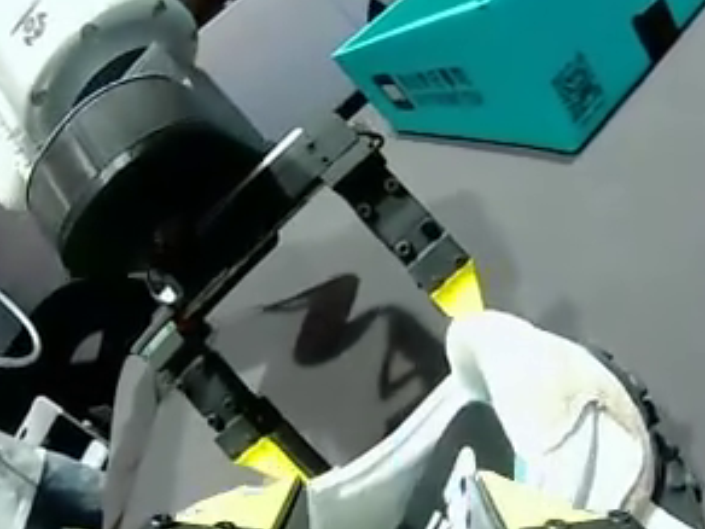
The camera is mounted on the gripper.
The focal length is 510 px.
<question>i need the depth for the spot at x=517, y=411</question>
<answer>12.9 centimeters</answer>
<question>closest to cam between the spot at x=230, y=199 and the spot at x=655, y=295?</question>
<answer>the spot at x=230, y=199</answer>
<question>Tell me how far it is between the spot at x=517, y=411 and the spot at x=167, y=117.</question>
<answer>12.9 centimeters</answer>
<question>depth of the spot at x=15, y=250</question>
<answer>220.3 centimeters</answer>
<question>The spot at x=375, y=479 closer than 40 centimeters to the lens? Reply YES or NO.</question>
<answer>YES</answer>
<question>how far away is the spot at x=184, y=356 from the camera in this shot</question>
<answer>20.9 centimeters</answer>
<question>Can you tell how far the spot at x=167, y=117 is from the camera?</question>
<answer>13.8 centimeters</answer>
<question>What's the as-the-crow-flies distance from the spot at x=184, y=356 to the spot at x=655, y=295?</question>
<answer>23.1 centimeters</answer>
